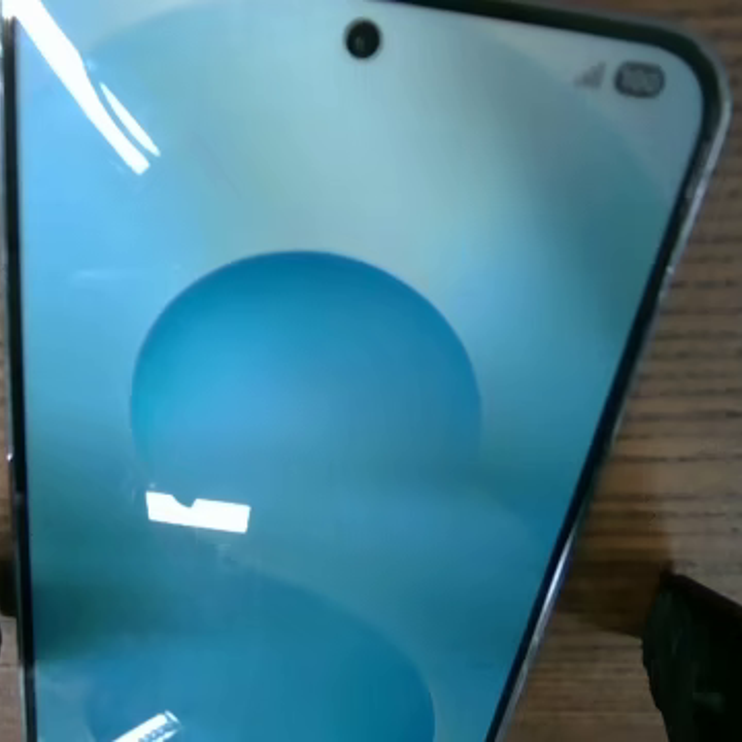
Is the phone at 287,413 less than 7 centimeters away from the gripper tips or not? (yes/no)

yes

